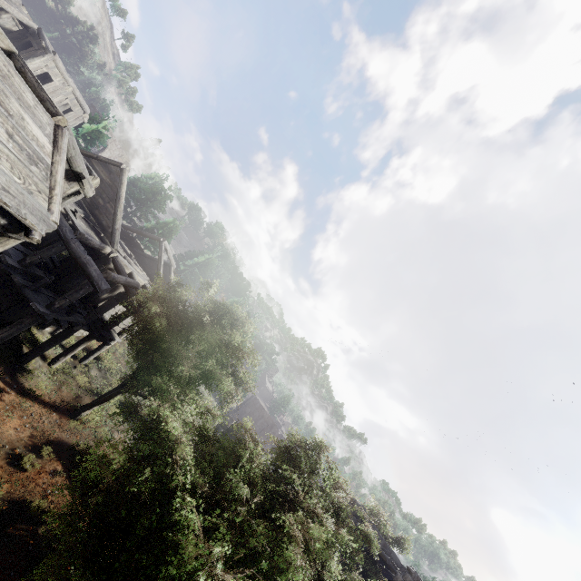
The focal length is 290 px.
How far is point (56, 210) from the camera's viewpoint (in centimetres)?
635

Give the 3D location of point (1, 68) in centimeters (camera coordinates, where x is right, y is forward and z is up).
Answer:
(-521, 523, 400)

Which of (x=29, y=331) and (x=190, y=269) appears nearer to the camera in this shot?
(x=29, y=331)

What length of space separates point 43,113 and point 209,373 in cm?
1113

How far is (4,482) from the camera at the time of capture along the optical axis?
9859mm

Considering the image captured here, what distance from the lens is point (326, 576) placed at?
27.6ft

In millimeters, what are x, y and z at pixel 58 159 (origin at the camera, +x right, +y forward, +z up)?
(-5271, 6602, 2981)

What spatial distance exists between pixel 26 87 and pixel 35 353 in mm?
12075

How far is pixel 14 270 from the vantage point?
12.0 metres

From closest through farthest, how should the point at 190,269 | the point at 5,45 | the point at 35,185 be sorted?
the point at 35,185 → the point at 5,45 → the point at 190,269

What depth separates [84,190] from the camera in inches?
346

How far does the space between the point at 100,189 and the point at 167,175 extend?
4985 centimetres

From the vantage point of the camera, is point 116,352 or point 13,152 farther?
point 116,352

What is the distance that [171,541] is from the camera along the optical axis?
5.21 m

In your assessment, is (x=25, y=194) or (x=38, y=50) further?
(x=38, y=50)

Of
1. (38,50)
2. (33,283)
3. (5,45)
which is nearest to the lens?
(5,45)

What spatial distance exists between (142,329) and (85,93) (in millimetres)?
84784

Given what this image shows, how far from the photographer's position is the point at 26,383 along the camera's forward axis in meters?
13.3

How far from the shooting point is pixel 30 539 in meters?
9.12

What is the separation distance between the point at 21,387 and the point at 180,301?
7584 millimetres

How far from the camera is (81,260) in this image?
12891mm

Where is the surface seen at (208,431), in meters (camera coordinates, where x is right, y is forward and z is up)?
(-2.44, 8.62, -4.19)

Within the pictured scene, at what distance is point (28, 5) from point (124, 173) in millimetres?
69227
